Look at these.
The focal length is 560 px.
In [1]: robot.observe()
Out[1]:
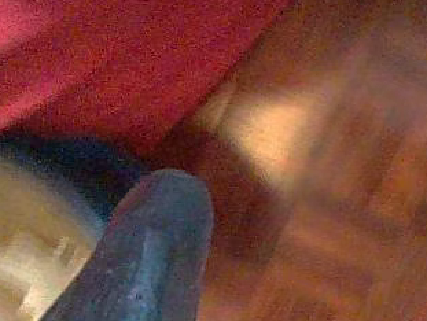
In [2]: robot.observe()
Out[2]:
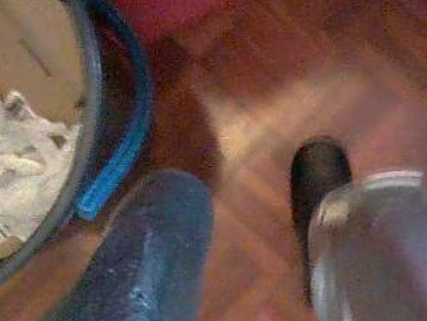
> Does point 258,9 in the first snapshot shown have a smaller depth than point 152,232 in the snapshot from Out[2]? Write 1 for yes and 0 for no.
0
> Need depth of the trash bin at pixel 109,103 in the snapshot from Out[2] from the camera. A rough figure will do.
16in
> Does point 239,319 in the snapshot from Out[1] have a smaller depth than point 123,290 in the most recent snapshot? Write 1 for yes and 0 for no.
0
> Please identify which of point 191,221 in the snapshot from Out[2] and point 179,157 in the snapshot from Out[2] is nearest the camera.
point 191,221 in the snapshot from Out[2]
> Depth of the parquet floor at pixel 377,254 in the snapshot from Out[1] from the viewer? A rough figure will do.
25in
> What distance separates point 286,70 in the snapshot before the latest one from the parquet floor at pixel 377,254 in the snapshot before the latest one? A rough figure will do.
9in
